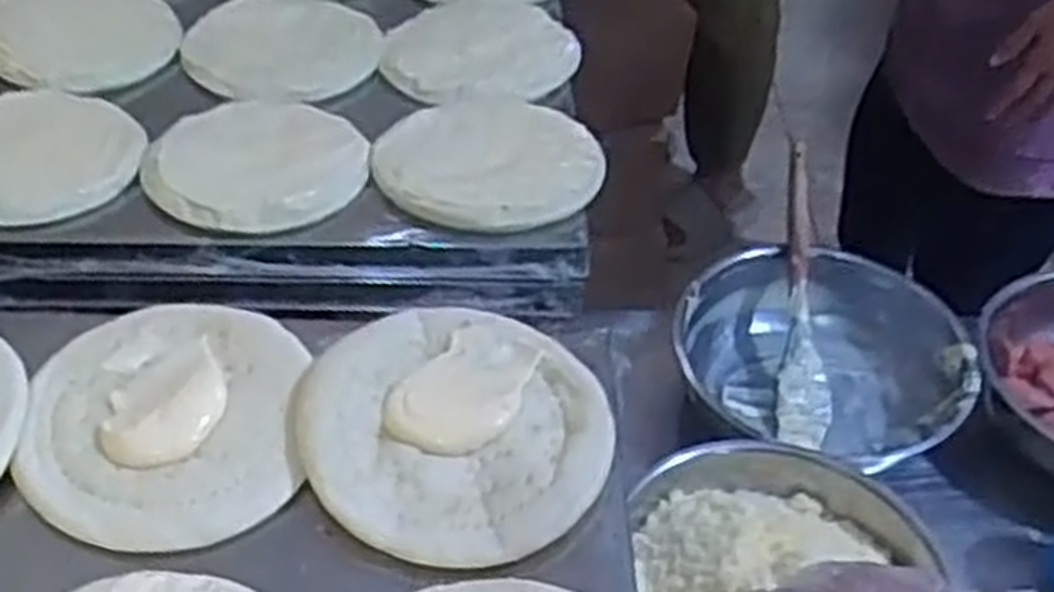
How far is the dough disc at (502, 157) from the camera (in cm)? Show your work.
Edges: (369, 165), (606, 165)
True size: about 21.3 cm
Size in pixels = 606 - 369 = 237 px
Focal length: about 1130 px
Depth = focal length * true size / size in pixels = 1130 * 21.3 / 237 = 101.6 cm
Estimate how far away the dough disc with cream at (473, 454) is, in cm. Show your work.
Edges: (291, 438), (616, 438)
True size: about 21.2 cm
Size in pixels = 616 - 291 = 325 px
Depth = focal length * true size / size in pixels = 1130 * 21.2 / 325 = 73.7 cm
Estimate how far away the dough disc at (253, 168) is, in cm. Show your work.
Edges: (140, 168), (368, 168)
True size: about 20.5 cm
Size in pixels = 368 - 140 = 228 px
Depth = focal length * true size / size in pixels = 1130 * 20.5 / 228 = 101.6 cm
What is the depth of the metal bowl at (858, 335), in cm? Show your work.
Edges: (674, 314), (980, 396)
True size: about 30.0 cm
Size in pixels = sqrt((980 - 674)^2 + (396 - 314)^2) = 317 px
Depth = focal length * true size / size in pixels = 1130 * 30.0 / 317 = 106.9 cm
